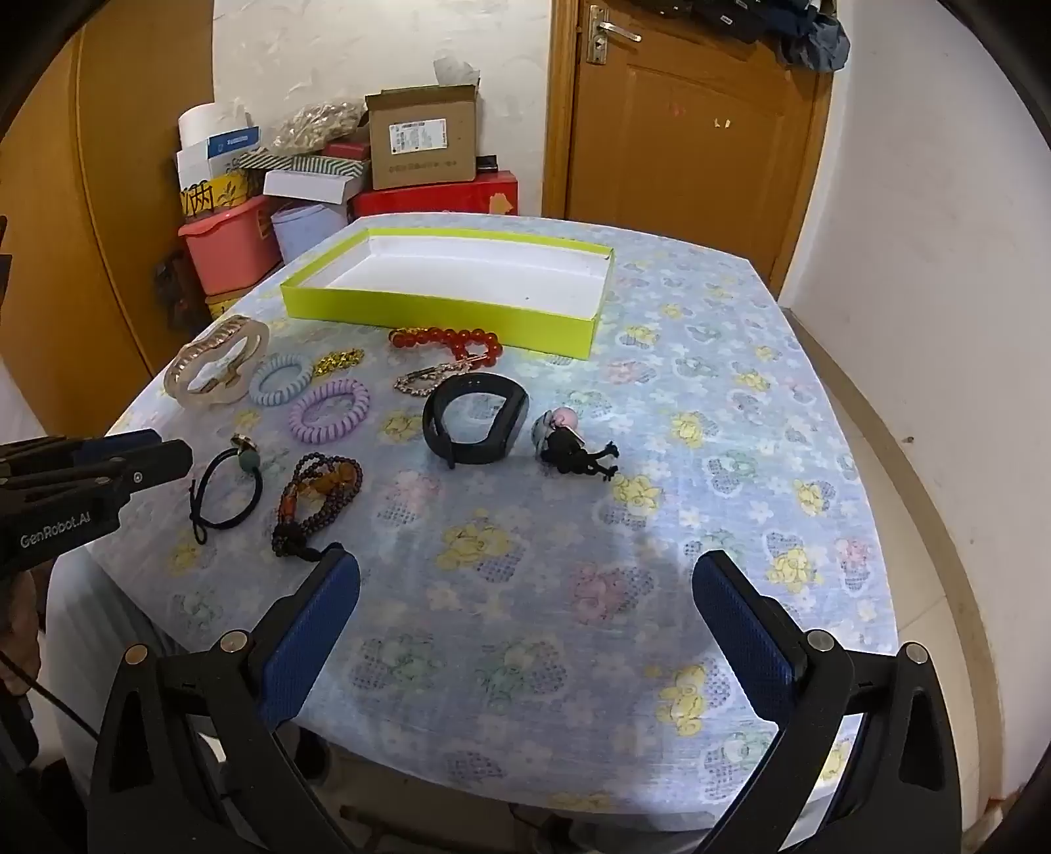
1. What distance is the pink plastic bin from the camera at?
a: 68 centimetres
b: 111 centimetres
a: 68 centimetres
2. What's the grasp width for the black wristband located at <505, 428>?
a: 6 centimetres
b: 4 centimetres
a: 6 centimetres
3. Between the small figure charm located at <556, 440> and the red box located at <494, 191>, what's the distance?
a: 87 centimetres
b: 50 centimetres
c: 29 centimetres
a: 87 centimetres
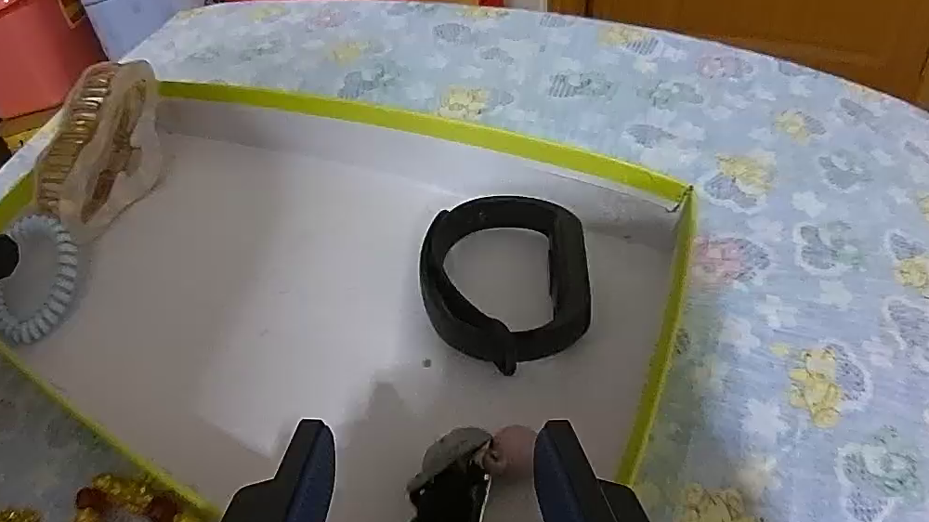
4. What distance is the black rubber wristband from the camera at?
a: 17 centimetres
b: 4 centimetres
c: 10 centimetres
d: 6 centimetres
a: 17 centimetres
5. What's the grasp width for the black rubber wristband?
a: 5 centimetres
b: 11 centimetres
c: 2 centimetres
a: 5 centimetres
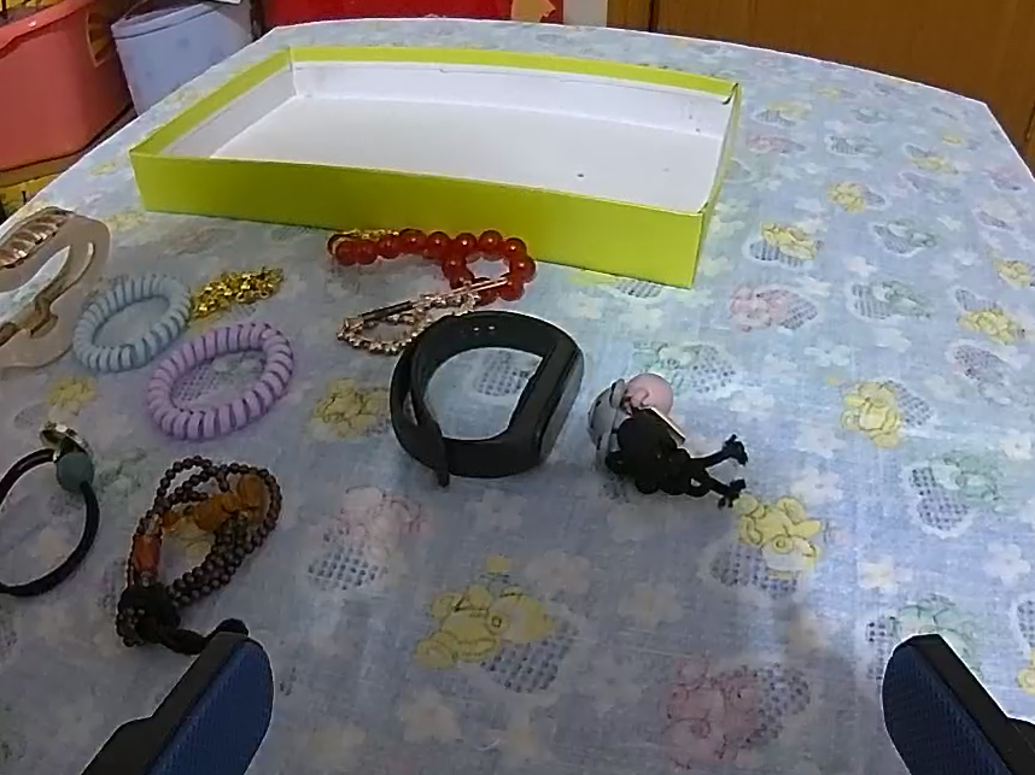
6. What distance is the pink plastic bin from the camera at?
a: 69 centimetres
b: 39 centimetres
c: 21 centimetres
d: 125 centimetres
a: 69 centimetres
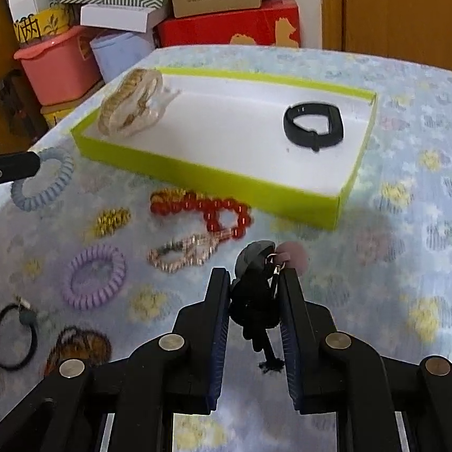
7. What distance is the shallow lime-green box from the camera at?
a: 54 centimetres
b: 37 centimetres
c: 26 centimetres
b: 37 centimetres
